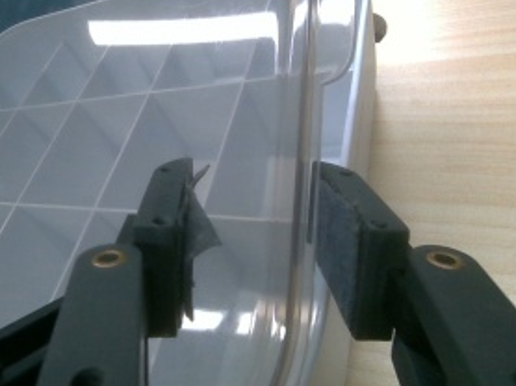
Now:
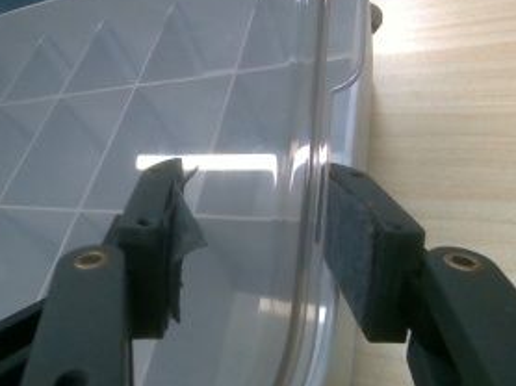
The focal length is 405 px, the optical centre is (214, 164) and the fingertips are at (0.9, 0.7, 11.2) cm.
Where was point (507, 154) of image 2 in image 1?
[503, 162]
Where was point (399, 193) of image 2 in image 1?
[397, 198]
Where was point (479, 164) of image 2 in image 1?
[476, 170]
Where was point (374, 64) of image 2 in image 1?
[377, 73]
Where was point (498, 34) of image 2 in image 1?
[498, 45]
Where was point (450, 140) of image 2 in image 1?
[448, 147]
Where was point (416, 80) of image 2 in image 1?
[418, 89]
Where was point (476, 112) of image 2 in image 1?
[474, 120]
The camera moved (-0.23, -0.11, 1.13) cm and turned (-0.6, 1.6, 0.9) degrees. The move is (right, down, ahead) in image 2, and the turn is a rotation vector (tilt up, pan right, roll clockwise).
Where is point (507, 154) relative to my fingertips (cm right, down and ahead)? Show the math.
Same point in image 1: (503, 162)
Lens distortion: small
With the camera's turn undone = (503, 162) rotated by (0.6, -1.6, -0.9) degrees = (486, 153)
Shift in x = 486 − 507 = -21 px
Pixels from centre = 486 − 214 = 272 px
Depth = (focal length × move right − pixels from centre × move ahead) ÷ shift = (405 × (-0.23) − 272 × 1.13) ÷ (-21) = (-93.15 − 307.36) ÷ (-21) = -400.51 ÷ (-21) = 19.1 cm
Right of the camera ≈ 14.0 cm
Down from the camera ≈ -0.5 cm
From the fingertips = (right, down, depth) − fingertips = (14.0, -0.5, 19.1) − (0.9, 0.7, 11.2) = (13.1, -1.2, 7.9) cm
Between the fingers? no
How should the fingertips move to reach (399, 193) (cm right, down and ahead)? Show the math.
Same point in image 1: (397, 198)
Lens distortion: small
With the camera's turn undone = (397, 198) rotated by (0.6, -1.6, -0.9) degrees = (384, 191)
Shift in x = 384 − 399 = -15 px
Pixels from centre = 384 − 214 = 170 px
Depth = (focal length × move right − pixels from centre × move ahead) ÷ shift = (405 × (-0.23) − 170 × 1.13) ÷ (-15) = (-93.15 − 192.1) ÷ (-15) = -285.25 ÷ (-15) = 19.0 cm
Right of the camera = (x − centre x) × depth ÷ focal length = (399 − 214) × 19.0 ÷ 405 = 8.7 cm
Down from the camera = (y − centre y) × depth ÷ focal length = (193 − 164) × 19.0 ÷ 405 = 1.4 cm
From the fingertips = (right, down, depth) − fingertips = (8.7, 1.4, 19.0) − (0.9, 0.7, 11.2) = (7.8, 0.7, 7.8) cm
Between the fingers? no
